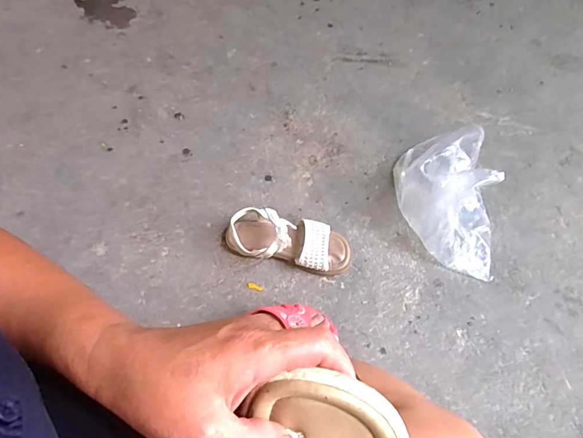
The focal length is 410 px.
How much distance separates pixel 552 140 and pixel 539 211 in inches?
8.36

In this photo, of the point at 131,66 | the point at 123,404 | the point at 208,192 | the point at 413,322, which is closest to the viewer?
the point at 123,404

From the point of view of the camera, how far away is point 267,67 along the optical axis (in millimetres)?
1025

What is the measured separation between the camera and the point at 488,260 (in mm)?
776

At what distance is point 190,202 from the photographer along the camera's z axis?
2.742 ft

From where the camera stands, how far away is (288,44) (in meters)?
1.065

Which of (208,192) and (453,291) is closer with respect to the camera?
(453,291)

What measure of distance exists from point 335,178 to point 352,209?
8.5cm

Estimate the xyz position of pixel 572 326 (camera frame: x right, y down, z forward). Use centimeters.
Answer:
(50.5, 19.3, 72.8)

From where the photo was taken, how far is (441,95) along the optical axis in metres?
1.002

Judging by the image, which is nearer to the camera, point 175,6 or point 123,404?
point 123,404

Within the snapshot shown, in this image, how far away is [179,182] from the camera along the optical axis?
0.859 m

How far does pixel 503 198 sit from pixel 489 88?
329mm

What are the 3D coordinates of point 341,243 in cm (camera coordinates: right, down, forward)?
(9.4, 4.7, 77.1)

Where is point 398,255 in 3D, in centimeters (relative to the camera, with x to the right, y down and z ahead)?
(20.6, 7.0, 78.7)

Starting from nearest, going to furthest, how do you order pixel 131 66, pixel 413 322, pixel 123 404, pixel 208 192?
pixel 123 404 → pixel 413 322 → pixel 208 192 → pixel 131 66

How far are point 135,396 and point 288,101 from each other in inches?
34.39

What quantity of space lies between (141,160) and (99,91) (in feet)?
0.811

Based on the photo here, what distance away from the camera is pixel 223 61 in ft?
3.397

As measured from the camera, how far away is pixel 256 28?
1.104m

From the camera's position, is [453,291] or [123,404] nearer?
[123,404]

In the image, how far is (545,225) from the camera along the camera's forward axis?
832mm

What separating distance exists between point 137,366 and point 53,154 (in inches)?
33.29
